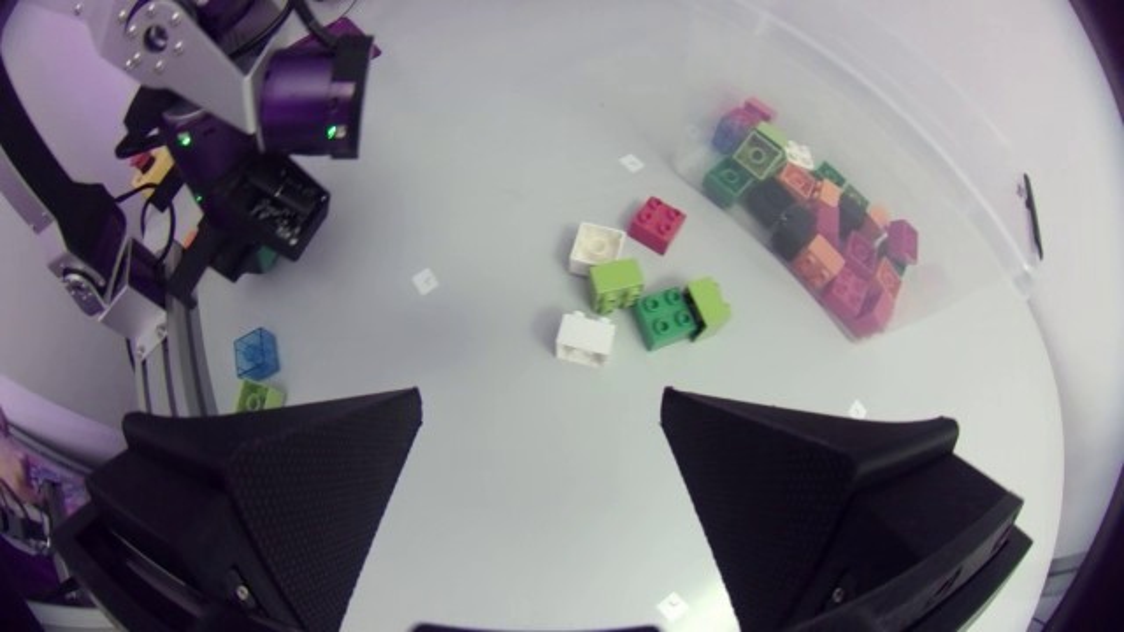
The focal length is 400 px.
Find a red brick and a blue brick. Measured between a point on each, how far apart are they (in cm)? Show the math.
Red brick: pixel (659, 222), depth ≈ 27.8 cm
Blue brick: pixel (259, 351), depth ≈ 24.1 cm
Offset across the image ≈ 31.2 cm
Depth offset = 27.8 − 24.1 = 3.7 cm
Distance = √(offset across the image² + depth offset²) = √(31.2² + 3.7²) = 31.4 cm
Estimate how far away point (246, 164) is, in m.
0.172
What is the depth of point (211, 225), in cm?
18.9
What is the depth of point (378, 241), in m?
0.302
